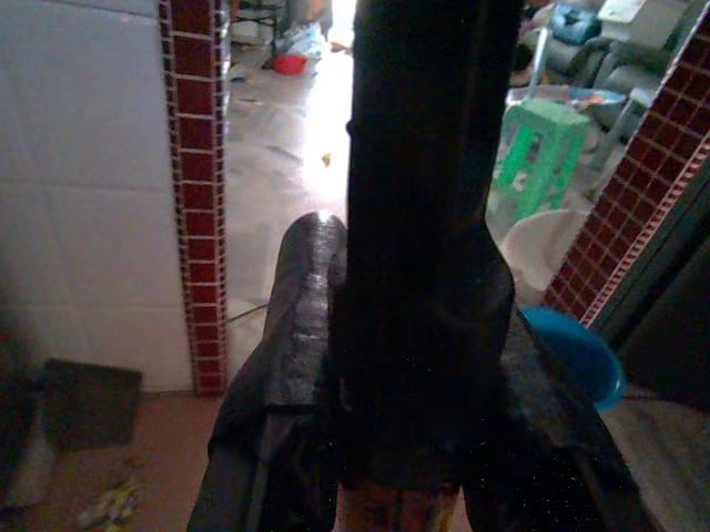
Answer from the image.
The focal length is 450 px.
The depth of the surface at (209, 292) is 790mm.
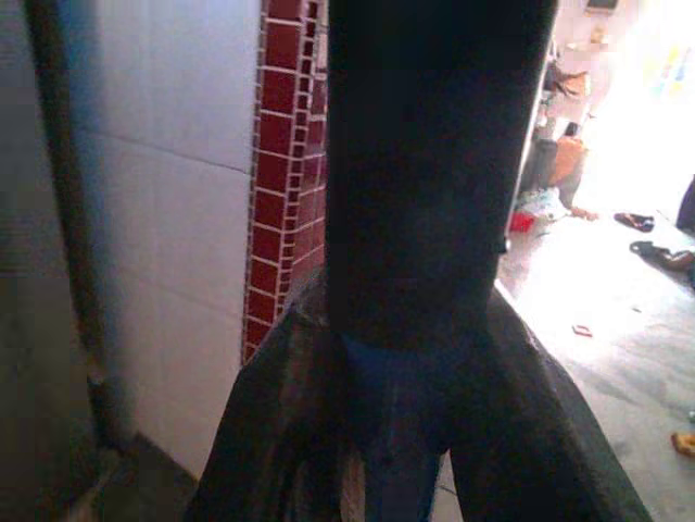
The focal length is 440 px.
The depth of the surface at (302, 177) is 511mm.
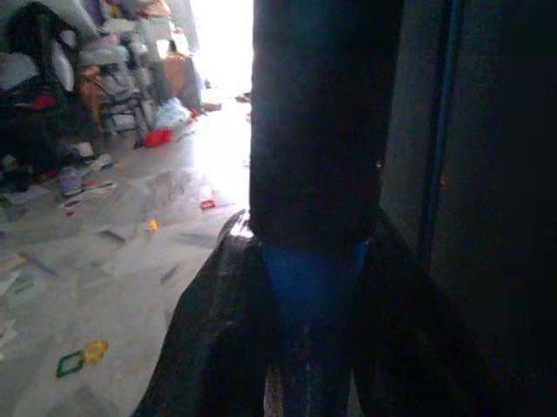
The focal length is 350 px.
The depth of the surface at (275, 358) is 75mm.
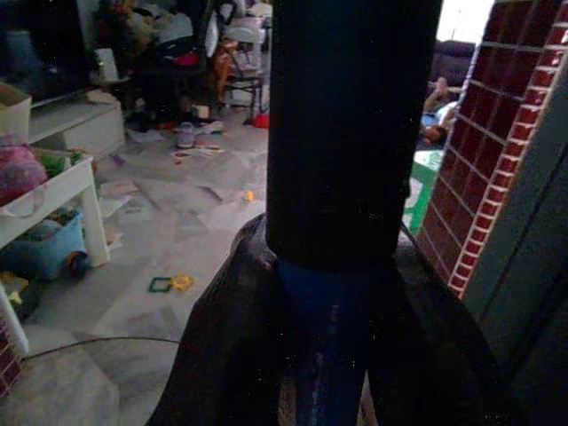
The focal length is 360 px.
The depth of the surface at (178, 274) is 1271mm.
